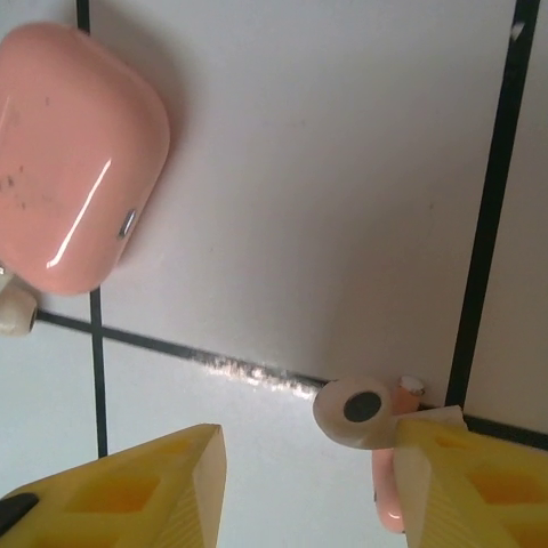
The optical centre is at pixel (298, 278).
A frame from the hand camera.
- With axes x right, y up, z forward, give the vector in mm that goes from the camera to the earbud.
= (14, -28, 100)
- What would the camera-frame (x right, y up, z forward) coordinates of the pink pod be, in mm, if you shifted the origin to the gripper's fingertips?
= (19, -17, 14)
